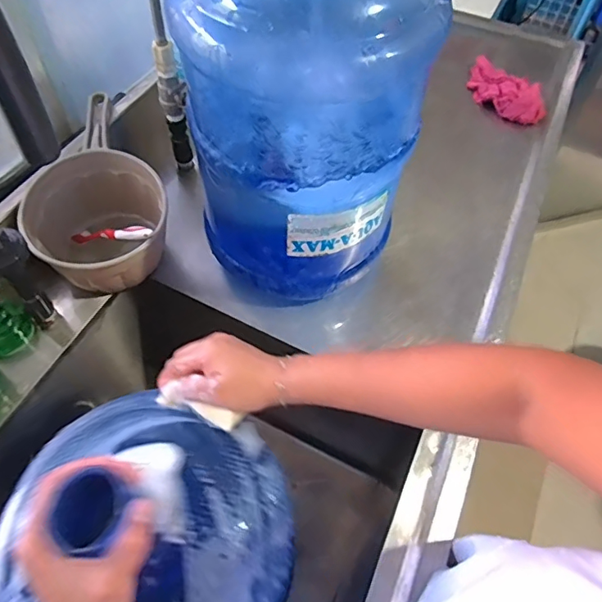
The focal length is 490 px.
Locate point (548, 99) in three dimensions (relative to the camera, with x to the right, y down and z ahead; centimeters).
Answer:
(45.9, -37.5, 88.8)

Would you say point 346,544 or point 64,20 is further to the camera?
point 346,544

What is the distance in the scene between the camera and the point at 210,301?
0.65 meters

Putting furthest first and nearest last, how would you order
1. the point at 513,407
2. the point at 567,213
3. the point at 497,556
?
the point at 567,213 → the point at 513,407 → the point at 497,556

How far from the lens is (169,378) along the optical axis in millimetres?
479

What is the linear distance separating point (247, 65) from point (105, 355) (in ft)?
3.05

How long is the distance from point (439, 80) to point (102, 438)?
800 millimetres

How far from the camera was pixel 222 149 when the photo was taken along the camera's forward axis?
45.5 centimetres

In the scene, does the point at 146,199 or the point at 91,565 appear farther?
the point at 146,199

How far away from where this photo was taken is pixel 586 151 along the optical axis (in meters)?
1.99

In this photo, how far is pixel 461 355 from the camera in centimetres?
40.7

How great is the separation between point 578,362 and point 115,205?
58.5 cm

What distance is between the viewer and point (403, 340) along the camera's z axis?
64.2 cm

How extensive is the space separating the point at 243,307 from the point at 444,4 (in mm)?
408

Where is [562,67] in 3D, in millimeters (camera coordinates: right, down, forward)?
(512, -458, 932)

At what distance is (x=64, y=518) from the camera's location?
0.33m

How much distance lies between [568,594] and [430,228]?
0.58 metres

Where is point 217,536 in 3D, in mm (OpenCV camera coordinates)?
(-68, 188, 416)

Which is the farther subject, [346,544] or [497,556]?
[346,544]

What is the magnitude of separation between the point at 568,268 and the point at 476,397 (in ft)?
5.19

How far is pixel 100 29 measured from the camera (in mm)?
706

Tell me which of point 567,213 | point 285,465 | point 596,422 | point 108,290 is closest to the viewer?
point 596,422

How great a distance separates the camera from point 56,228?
0.65m
